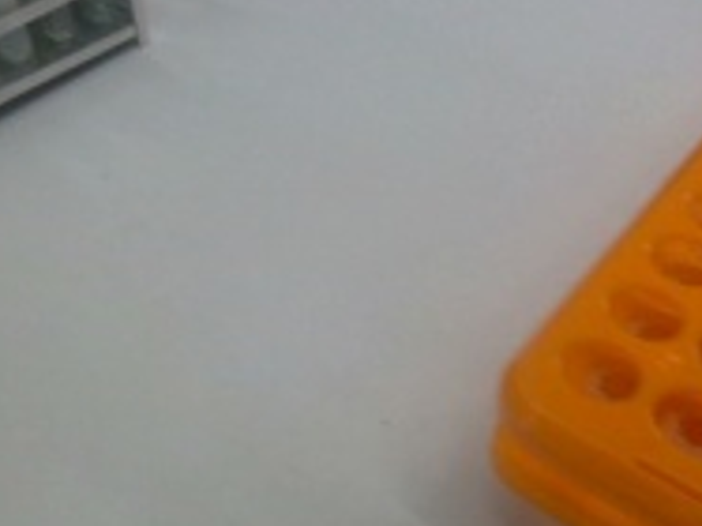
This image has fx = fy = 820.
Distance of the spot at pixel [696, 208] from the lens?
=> The camera sees the spot at pixel [696, 208] at a depth of 0.231 meters.
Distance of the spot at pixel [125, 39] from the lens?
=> The camera sees the spot at pixel [125, 39] at a depth of 0.380 meters.
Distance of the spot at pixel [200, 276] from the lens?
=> The camera sees the spot at pixel [200, 276] at a depth of 0.279 meters.
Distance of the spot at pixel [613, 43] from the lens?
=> The camera sees the spot at pixel [613, 43] at a depth of 0.384 meters.
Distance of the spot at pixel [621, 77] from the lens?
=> The camera sees the spot at pixel [621, 77] at a depth of 0.364 meters.
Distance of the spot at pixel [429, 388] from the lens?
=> The camera sees the spot at pixel [429, 388] at a depth of 0.245 meters.
